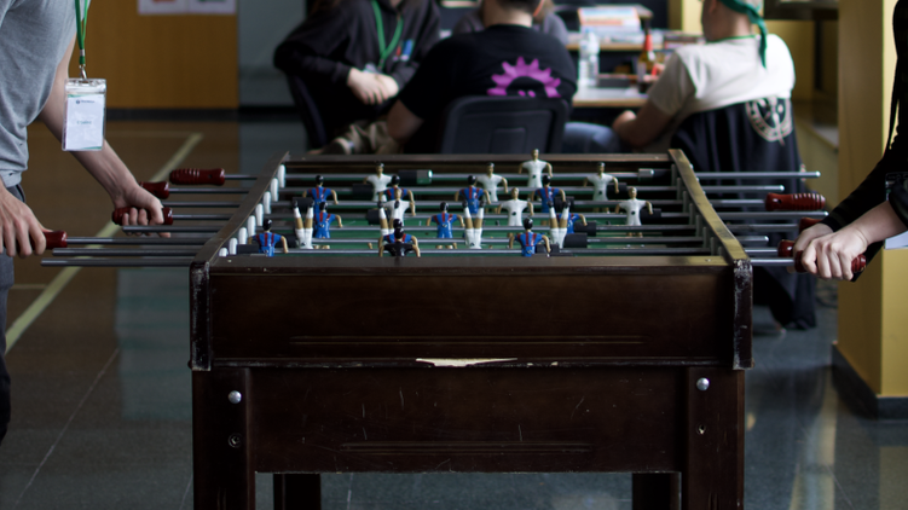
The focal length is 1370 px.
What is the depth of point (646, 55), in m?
5.307
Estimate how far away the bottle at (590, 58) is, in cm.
523.4
